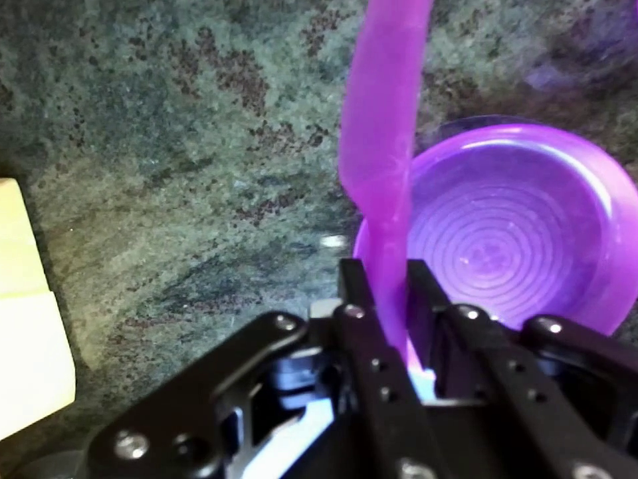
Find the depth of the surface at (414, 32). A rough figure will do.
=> 155 mm.
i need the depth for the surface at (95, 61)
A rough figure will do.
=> 304 mm.
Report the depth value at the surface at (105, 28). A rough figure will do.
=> 298 mm.
